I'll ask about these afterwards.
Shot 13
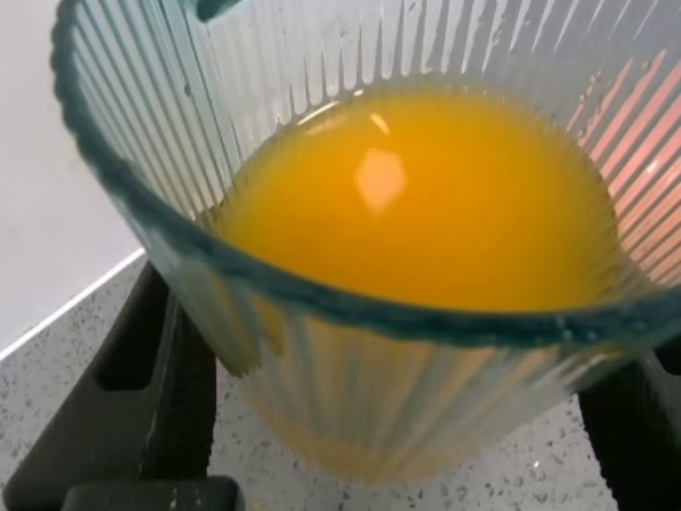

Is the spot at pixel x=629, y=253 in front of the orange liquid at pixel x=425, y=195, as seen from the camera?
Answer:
Yes
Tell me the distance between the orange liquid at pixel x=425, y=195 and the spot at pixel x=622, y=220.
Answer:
Approx. 3.9 centimeters
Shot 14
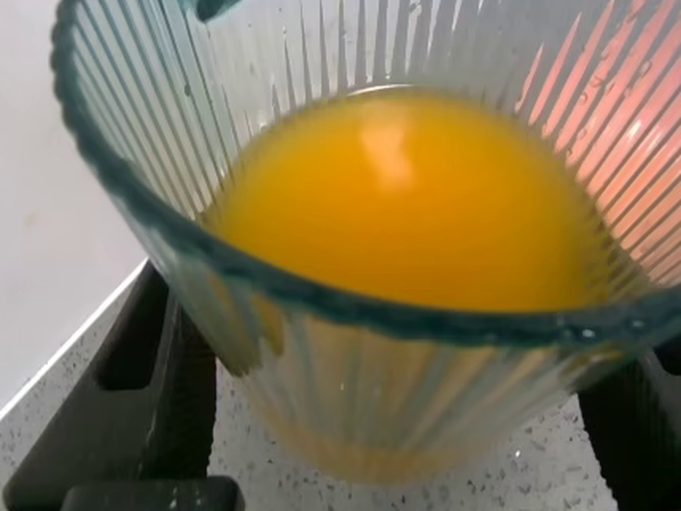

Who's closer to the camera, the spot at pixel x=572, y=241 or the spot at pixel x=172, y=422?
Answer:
The spot at pixel x=172, y=422
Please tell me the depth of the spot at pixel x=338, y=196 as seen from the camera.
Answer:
Approx. 11.5 centimeters
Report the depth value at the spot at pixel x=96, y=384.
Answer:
Approx. 7.5 centimeters
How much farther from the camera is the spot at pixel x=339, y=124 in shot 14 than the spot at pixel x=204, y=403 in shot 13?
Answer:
3.3 centimeters
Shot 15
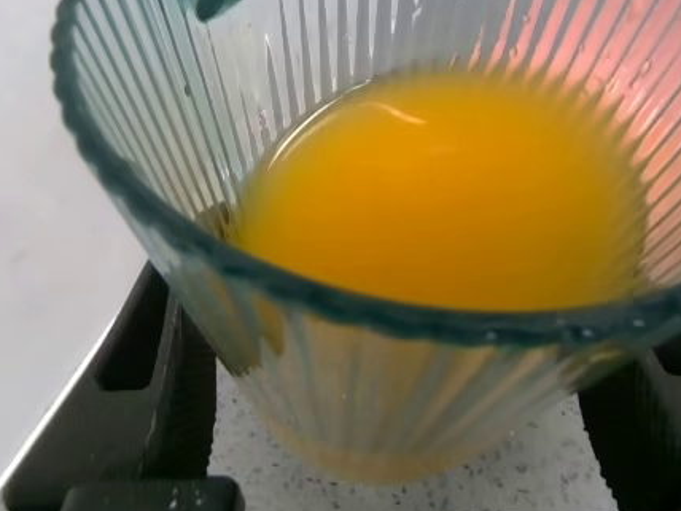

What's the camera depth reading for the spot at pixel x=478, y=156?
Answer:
Approx. 11.3 centimeters
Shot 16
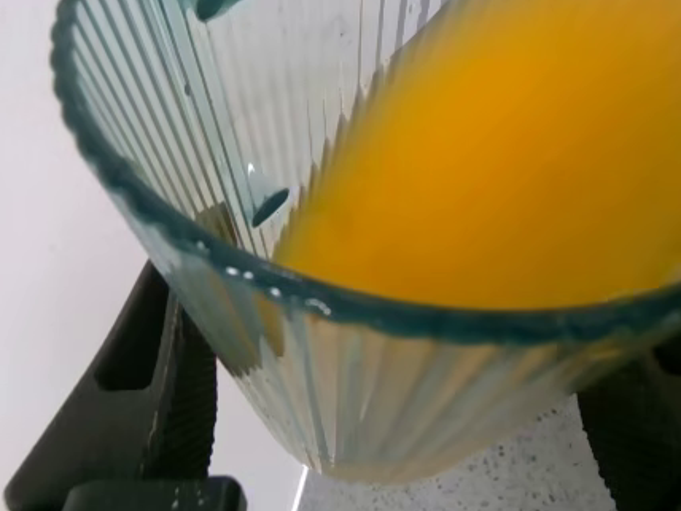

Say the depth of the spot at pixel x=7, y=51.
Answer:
Approx. 23.4 centimeters
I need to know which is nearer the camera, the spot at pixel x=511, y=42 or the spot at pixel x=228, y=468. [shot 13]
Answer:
The spot at pixel x=511, y=42
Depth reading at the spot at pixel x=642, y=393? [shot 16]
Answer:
Approx. 7.4 centimeters
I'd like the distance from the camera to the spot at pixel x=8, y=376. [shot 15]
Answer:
Approx. 30.3 centimeters
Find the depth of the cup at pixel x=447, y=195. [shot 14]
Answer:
Approx. 11.2 centimeters
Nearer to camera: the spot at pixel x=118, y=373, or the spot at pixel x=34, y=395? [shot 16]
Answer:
The spot at pixel x=118, y=373
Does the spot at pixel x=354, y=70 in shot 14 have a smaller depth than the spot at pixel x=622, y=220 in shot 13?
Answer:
No
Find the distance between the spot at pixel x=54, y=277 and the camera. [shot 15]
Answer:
Approx. 29.7 centimeters
